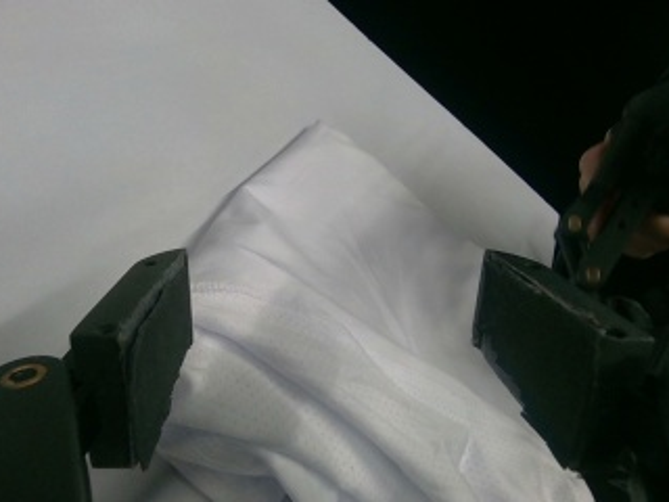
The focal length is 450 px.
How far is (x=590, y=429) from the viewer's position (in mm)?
72

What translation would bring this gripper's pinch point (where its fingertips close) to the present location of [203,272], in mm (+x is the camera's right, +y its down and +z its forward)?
(-41, 0, 25)

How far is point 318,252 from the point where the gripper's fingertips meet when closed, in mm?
99

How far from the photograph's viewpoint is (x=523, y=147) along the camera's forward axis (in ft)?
1.51

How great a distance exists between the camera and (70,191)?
0.15 metres

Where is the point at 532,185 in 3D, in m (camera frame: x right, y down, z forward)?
(0.194, -0.065, 0.465)

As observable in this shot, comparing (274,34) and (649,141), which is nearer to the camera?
(649,141)

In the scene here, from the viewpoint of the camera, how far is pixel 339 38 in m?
0.39

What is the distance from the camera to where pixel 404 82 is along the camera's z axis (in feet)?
1.39

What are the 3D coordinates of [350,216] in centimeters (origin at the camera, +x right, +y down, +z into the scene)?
(0.8, -1.8, 24.4)

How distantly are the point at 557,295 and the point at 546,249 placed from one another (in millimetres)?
332

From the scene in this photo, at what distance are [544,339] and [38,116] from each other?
18.1 centimetres

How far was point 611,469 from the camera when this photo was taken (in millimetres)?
73

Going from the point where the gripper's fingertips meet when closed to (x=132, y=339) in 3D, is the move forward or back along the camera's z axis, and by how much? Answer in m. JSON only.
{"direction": "back", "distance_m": 0.048}

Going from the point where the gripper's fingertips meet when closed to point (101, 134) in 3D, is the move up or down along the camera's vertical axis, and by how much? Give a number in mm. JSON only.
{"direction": "up", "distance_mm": 53}

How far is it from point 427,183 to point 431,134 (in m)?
0.08

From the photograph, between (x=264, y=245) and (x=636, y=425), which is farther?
(x=264, y=245)

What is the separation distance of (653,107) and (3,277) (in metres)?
0.24

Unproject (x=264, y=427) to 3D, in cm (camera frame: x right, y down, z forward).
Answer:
(-1.9, 4.8, 12.2)

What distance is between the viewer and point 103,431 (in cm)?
6.3

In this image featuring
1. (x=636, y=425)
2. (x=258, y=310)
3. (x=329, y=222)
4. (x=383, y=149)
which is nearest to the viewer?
(x=636, y=425)

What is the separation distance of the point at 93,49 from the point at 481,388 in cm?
24.4

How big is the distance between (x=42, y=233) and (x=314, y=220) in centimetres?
12.0

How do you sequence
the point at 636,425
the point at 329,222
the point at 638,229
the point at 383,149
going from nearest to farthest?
the point at 636,425 < the point at 638,229 < the point at 329,222 < the point at 383,149

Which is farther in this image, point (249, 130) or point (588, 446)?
point (249, 130)

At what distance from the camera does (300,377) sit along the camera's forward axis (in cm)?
12.5

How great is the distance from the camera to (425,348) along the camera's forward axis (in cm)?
21.8
